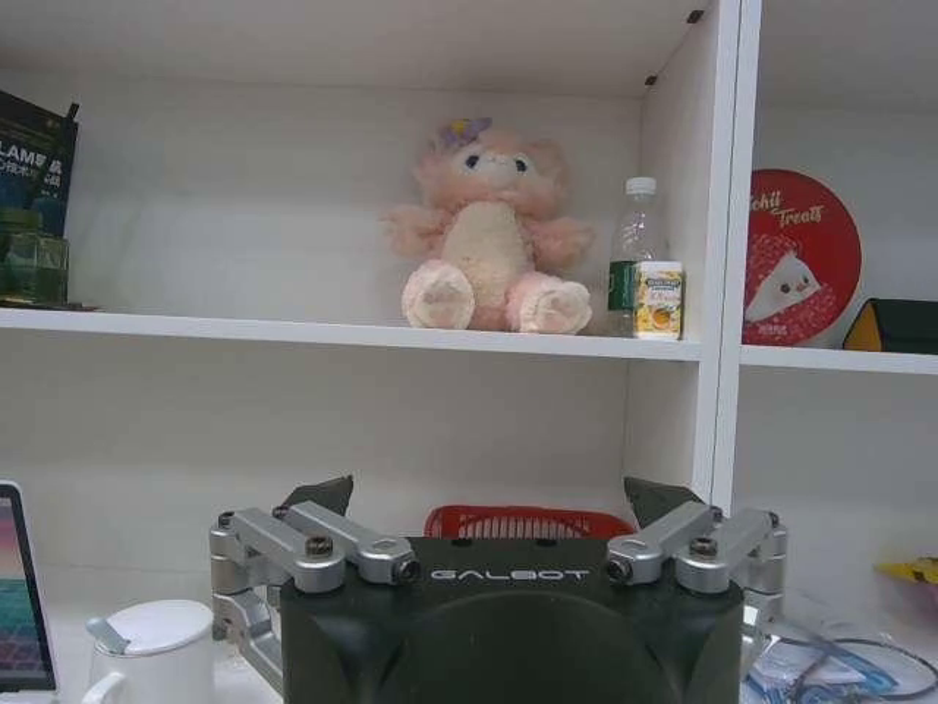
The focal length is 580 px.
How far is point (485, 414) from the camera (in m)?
0.764
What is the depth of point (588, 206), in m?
0.753
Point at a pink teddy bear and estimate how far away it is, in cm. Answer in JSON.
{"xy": [490, 235], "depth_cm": 64.0}
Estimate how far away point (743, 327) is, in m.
0.690
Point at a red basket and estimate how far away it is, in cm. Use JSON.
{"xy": [450, 521], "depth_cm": 74.2}
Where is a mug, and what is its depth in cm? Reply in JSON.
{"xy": [154, 659], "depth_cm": 42.3}
